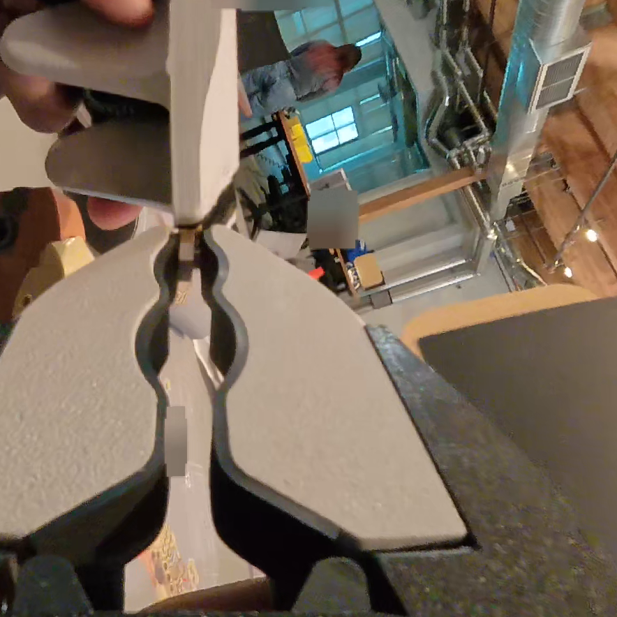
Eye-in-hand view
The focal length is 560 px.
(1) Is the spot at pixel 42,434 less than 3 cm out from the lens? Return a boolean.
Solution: false
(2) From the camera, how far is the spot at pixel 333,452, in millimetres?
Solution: approx. 77 mm
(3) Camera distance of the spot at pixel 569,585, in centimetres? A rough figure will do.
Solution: approx. 7 cm
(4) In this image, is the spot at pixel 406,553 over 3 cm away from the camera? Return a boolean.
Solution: true
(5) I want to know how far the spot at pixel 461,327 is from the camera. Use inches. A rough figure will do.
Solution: approx. 28 in
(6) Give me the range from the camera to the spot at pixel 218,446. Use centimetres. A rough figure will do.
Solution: approx. 7 cm
